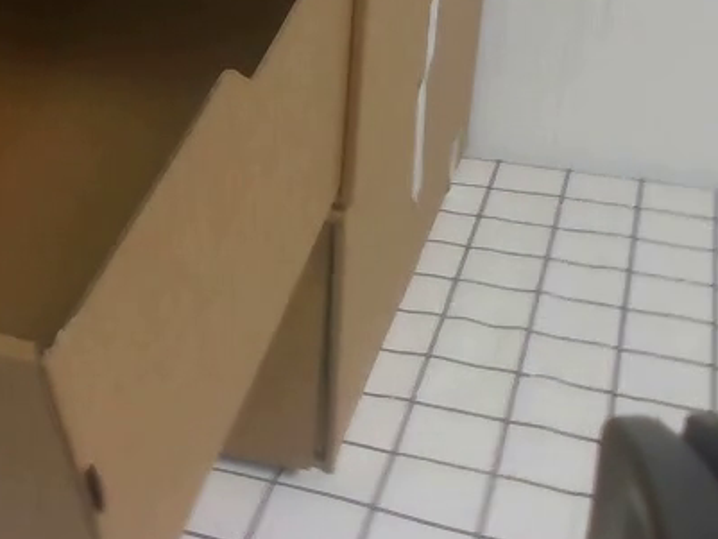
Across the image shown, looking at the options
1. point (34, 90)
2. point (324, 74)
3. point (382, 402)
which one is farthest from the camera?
point (382, 402)

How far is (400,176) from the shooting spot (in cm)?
53.0

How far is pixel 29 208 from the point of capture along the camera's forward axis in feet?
1.41

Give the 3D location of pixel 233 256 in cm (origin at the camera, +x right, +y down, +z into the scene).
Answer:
(-3.6, -0.4, 31.4)

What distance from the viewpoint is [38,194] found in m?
0.44

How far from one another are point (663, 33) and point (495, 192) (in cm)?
14.3

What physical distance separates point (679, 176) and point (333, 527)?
39.8 centimetres

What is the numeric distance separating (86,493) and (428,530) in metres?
0.26

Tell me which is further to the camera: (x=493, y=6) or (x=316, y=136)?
(x=493, y=6)

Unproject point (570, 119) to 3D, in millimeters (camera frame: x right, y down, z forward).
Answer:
(142, -102, 753)

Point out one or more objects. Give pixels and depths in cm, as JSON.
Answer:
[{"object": "drawer", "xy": [205, 310], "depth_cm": 29.9}, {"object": "outer sleeve", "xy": [418, 24], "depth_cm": 49.6}]

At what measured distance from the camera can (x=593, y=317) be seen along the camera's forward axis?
625mm

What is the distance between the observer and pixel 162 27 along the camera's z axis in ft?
1.71

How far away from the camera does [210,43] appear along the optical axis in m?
0.51

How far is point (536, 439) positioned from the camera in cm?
53.7

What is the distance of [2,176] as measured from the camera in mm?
443

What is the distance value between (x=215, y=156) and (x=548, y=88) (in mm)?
501

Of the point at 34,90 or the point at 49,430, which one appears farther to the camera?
the point at 34,90
